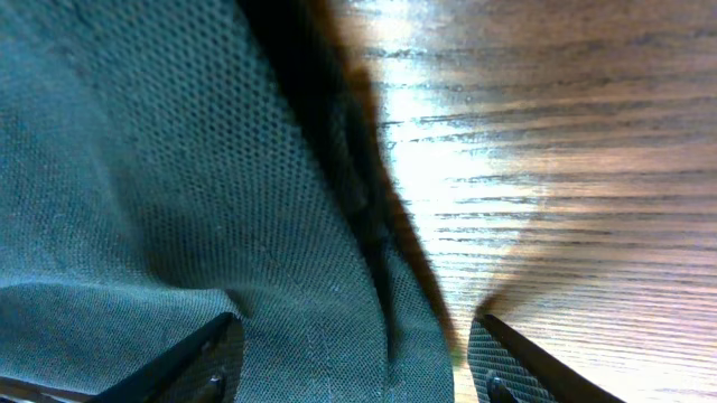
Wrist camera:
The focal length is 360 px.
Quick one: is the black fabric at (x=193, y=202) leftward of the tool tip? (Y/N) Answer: Y
